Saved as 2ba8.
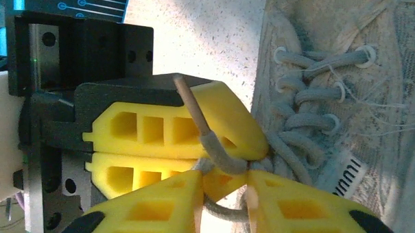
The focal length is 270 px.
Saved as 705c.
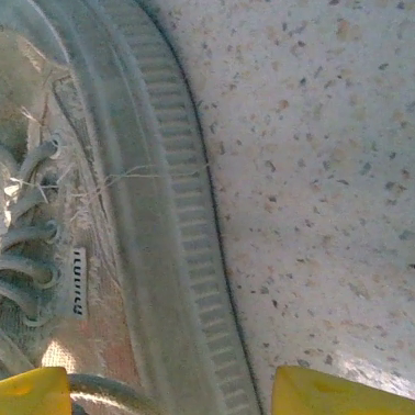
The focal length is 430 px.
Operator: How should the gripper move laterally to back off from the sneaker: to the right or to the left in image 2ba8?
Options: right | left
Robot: left
